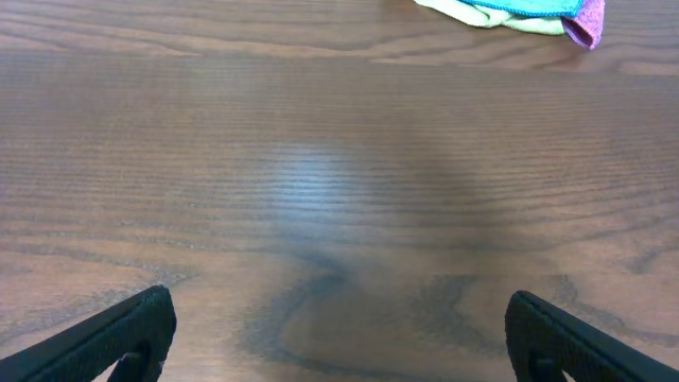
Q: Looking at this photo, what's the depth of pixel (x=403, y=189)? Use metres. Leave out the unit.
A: 0.22
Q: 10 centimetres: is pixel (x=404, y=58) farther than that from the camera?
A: yes
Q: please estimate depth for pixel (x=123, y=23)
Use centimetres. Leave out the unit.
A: 29
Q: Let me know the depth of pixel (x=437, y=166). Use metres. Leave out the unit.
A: 0.23
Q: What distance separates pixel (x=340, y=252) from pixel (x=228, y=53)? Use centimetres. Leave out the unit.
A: 19
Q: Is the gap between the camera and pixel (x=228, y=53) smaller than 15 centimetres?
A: no
